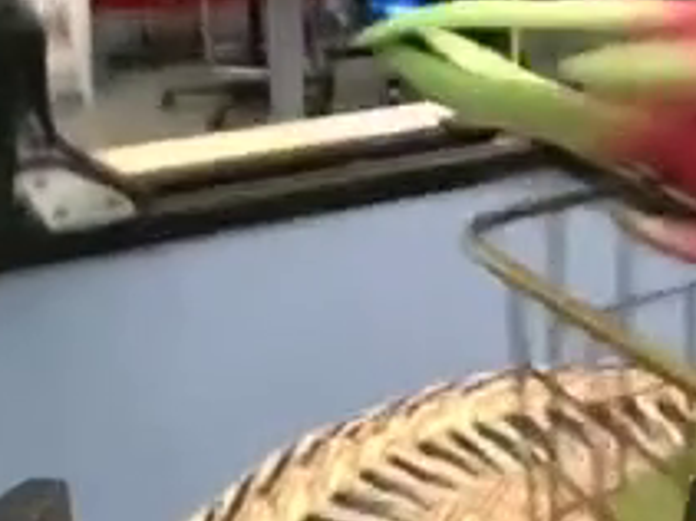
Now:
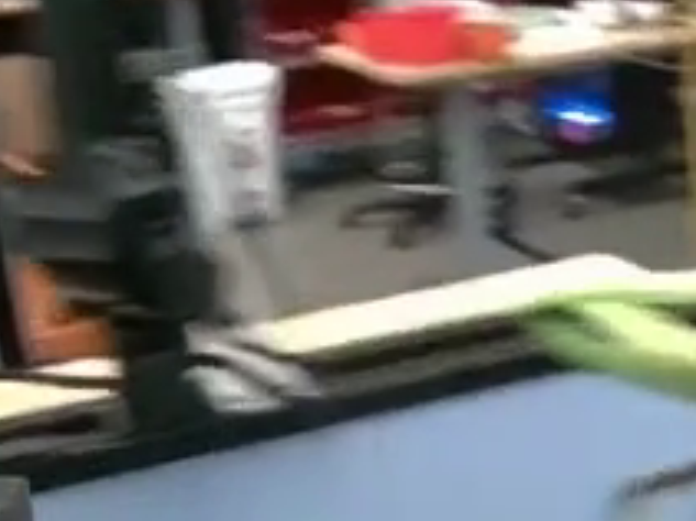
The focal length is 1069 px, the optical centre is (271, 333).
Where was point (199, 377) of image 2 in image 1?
[27, 193]
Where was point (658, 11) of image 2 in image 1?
out of view
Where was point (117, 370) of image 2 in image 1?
out of view
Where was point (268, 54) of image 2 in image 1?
out of view
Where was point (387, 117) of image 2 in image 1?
out of view
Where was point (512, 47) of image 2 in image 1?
out of view
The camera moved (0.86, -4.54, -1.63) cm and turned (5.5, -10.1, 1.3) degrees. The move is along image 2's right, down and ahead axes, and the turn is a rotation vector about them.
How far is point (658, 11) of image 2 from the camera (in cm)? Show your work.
In image 1: out of view, so can't triangulate
Depth by eye: about 266.8 cm
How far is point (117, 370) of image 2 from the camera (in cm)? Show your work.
In image 1: out of view, so can't triangulate
Depth by eye: about 59.5 cm
